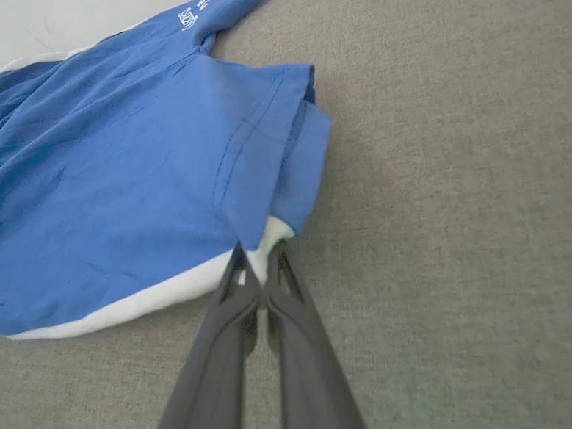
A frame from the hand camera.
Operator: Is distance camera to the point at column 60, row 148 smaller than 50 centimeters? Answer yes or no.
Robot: Yes
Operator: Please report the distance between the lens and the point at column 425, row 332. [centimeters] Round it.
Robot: 14 centimeters
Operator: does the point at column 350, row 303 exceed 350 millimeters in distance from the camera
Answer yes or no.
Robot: No
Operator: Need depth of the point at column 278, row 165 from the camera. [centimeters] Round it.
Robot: 13 centimeters
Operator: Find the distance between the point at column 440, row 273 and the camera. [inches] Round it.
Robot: 6 inches
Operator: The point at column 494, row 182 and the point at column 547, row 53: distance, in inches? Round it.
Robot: 3 inches
